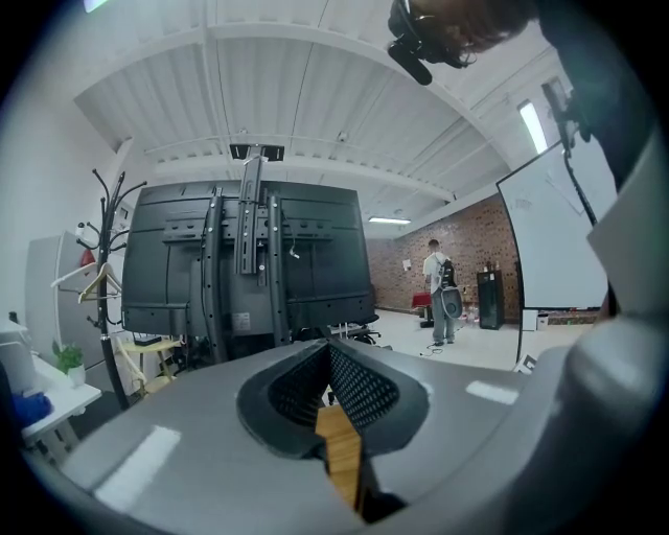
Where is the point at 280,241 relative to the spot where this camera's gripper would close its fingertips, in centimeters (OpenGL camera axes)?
(-16.8, 12.8, -38.1)

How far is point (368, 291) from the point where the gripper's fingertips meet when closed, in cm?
61.6

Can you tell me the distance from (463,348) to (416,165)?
106.22 inches

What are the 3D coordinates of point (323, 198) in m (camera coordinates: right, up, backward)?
(-0.033, 0.319, -0.714)

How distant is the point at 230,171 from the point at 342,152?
1462mm

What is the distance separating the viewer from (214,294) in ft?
1.311

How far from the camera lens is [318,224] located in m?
0.590

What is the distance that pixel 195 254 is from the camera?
456 mm

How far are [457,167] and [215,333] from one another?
3309 millimetres

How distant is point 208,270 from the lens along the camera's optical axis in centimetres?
39.7

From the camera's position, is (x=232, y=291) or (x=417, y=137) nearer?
(x=232, y=291)

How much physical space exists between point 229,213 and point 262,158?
0.921 ft

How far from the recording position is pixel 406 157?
1.835 metres

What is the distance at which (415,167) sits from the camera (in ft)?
6.694

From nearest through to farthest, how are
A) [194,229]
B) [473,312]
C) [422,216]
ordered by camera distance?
[194,229]
[473,312]
[422,216]

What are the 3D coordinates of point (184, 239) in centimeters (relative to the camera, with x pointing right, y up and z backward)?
(-49.4, 8.6, -41.8)

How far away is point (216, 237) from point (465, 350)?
265.0 centimetres

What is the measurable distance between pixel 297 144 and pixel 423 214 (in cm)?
330.6

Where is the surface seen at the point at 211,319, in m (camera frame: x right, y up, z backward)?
(-0.342, -0.157, -0.378)

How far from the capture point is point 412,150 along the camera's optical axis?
5.610 feet

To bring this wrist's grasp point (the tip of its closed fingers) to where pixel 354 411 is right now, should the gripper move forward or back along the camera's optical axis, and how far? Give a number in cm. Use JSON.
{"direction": "back", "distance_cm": 3.6}

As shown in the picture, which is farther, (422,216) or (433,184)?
(422,216)

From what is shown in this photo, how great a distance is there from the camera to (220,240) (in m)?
0.442

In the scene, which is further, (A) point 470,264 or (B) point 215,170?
(A) point 470,264

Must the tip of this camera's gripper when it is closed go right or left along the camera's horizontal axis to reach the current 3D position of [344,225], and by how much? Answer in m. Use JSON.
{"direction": "right", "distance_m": 0.057}

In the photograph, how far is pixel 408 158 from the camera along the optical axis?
1854 millimetres

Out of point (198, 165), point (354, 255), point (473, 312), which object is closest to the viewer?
point (354, 255)
